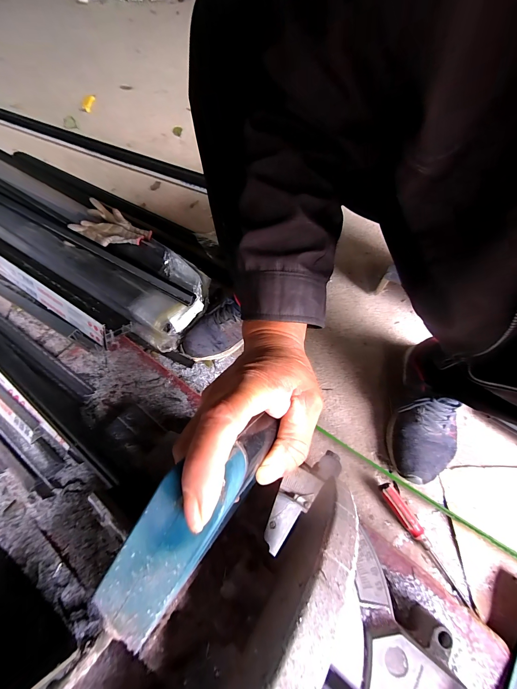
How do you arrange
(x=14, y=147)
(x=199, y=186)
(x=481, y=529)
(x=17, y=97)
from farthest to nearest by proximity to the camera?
(x=17, y=97)
(x=14, y=147)
(x=199, y=186)
(x=481, y=529)

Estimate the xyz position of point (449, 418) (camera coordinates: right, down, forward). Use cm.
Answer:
(33.1, 12.8, 47.5)

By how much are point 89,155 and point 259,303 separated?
1.148 m

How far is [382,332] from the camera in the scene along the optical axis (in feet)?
2.115

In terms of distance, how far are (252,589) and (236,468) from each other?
0.147 meters

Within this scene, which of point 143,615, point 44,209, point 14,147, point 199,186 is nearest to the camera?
point 143,615

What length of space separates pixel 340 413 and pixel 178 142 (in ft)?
3.831

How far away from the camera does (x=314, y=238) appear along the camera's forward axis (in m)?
0.244

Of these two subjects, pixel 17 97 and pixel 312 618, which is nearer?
pixel 312 618

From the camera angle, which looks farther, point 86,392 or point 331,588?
point 86,392

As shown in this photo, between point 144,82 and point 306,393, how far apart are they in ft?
5.930

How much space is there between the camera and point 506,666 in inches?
13.93

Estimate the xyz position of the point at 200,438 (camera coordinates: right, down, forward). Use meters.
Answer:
(-0.030, 0.048, 0.139)

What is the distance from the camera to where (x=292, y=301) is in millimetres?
244

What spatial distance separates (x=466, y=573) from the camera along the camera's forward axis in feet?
1.389

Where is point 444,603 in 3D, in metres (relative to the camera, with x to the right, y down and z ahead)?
(0.260, 0.362, 0.384)

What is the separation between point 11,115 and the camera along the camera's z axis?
1.079 m

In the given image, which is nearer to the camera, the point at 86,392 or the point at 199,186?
the point at 86,392

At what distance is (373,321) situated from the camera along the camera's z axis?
2.166 ft

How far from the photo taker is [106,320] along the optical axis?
0.602 metres

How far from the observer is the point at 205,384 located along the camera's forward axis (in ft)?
1.946

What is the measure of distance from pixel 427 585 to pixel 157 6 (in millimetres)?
3028

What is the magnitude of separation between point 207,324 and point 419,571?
555mm
